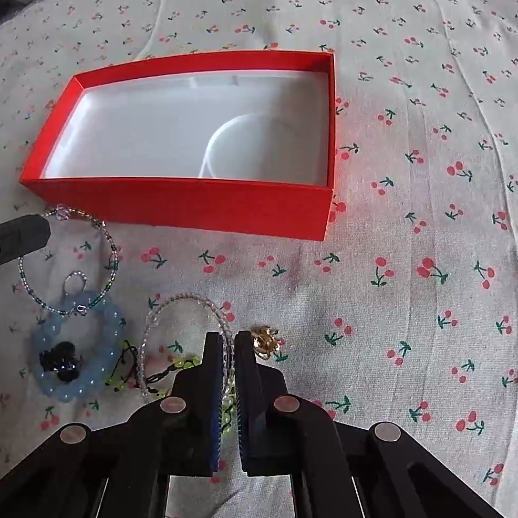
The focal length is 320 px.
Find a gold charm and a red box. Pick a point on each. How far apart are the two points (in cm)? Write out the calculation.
Gold charm: at (264, 338), depth: about 15.9 cm
Red box: at (267, 208), depth: about 14.8 cm
Difference across the image: about 6.3 cm
Depth difference = 15.9 - 14.8 = 1.1 cm
Straight-line distance = sqrt(difference across the image^2 + depth difference^2) = sqrt(6.3^2 + 1.1^2) = 6.4 cm
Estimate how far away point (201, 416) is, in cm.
7.7
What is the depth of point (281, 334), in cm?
15.8
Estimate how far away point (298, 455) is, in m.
0.06
